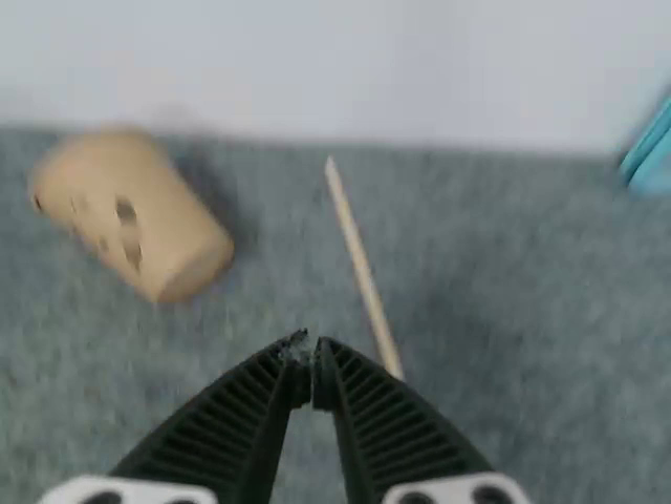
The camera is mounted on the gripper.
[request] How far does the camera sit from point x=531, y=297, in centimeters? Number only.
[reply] 29.4
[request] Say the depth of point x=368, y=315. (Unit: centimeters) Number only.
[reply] 27.8
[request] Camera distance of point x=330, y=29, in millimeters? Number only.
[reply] 283
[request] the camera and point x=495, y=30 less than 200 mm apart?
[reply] No
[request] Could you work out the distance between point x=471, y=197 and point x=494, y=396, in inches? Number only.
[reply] 5.2
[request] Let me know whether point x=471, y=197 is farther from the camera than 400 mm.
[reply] No
